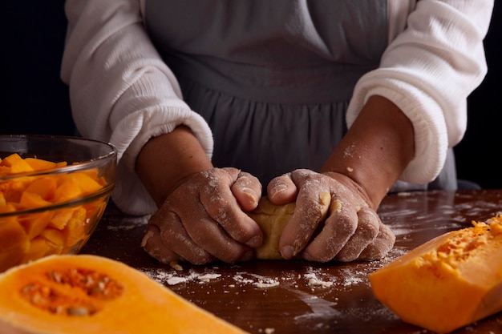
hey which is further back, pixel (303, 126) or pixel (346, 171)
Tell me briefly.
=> Pixel (303, 126) is deeper.
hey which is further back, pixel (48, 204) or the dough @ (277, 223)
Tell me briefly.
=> The dough @ (277, 223) is deeper.
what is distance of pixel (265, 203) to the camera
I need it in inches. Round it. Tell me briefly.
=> It's about 36 inches away.
